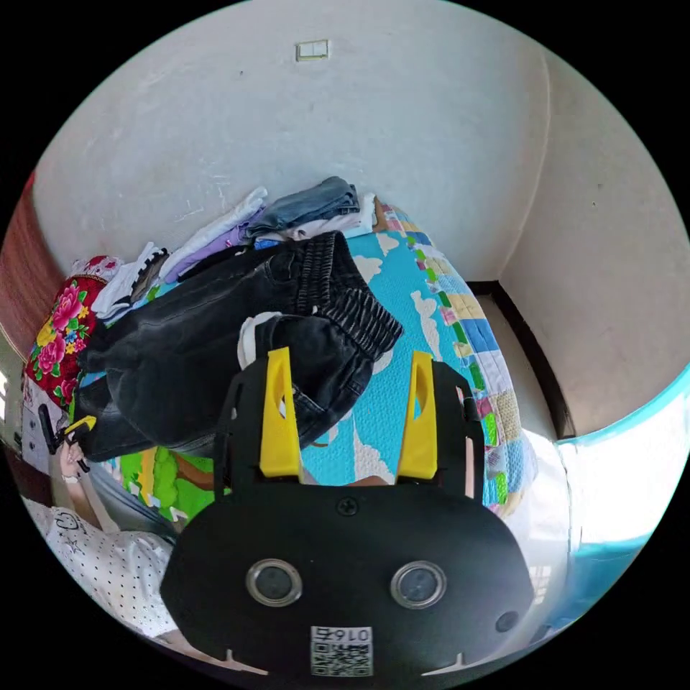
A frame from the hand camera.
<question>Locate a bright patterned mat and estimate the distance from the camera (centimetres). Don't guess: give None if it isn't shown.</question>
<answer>column 431, row 302, 34.9 cm</answer>
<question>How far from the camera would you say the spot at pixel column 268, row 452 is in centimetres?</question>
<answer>Approx. 6.2 cm.</answer>
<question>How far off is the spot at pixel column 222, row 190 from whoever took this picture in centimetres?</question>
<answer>Approx. 59.3 cm.</answer>
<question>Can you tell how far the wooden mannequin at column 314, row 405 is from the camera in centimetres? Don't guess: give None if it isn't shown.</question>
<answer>None</answer>
